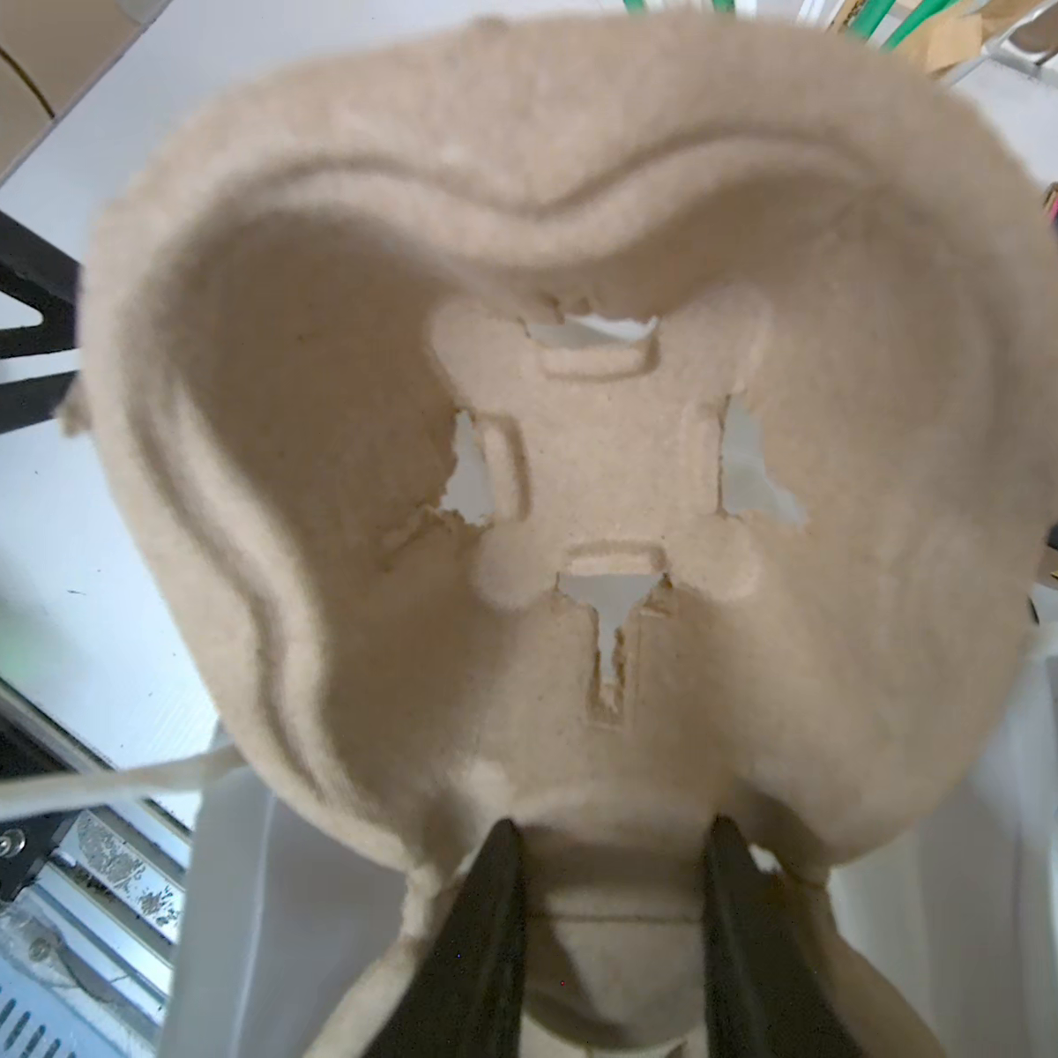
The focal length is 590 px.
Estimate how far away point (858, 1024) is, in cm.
7.0
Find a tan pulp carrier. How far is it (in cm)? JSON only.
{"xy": [573, 458], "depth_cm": 9.9}
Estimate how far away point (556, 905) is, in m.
0.088
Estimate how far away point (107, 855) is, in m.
0.331
